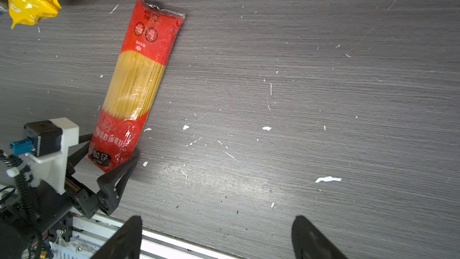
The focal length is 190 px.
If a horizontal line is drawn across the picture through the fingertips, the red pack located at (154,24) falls above it.
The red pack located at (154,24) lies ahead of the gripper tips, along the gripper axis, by 26.8cm.
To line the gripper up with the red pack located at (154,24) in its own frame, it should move 11.1cm to the left and 7.5cm up.
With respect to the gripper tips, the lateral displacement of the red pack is 11.1cm to the left.
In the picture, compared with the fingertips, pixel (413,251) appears lower.
